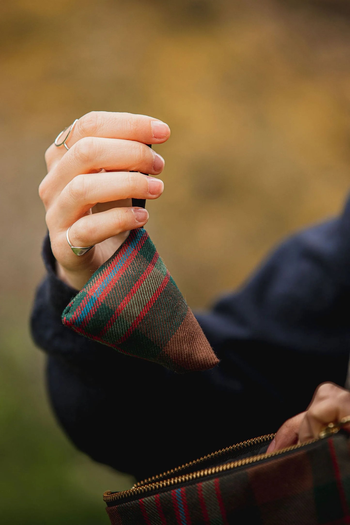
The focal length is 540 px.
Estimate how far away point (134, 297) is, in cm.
31.7
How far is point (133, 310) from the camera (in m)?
0.315
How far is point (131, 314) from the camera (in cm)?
31.4
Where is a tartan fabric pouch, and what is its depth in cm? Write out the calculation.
Pixel: (139, 310)
Edge pixels: (95, 272), (211, 367)
Size in pixels = sqrt((211 - 95)**2 + (367 - 272)**2) = 150 px
True size ~ 8.8 cm
Depth = focal length * true size / size in pixels = 540 * 8.8 / 150 = 31.7 cm
